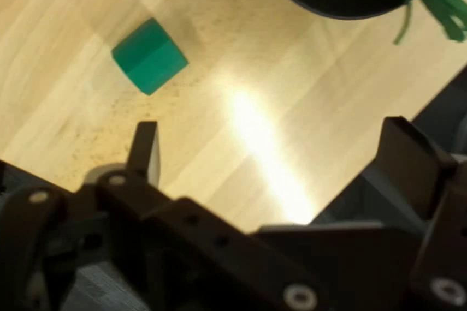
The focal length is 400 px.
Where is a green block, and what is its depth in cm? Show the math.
Pixel: (148, 57)
Edges: (130, 34), (168, 80)
Span in pixels = sqrt((168 - 130)**2 + (80 - 34)**2) = 60 px
Physical span ~ 4.3 cm
Distance from the camera = focal length * physical span / span in pixels = 400 * 4.3 / 60 = 28.7 cm
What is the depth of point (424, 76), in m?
0.381
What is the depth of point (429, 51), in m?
0.370
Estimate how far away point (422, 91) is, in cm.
38.8
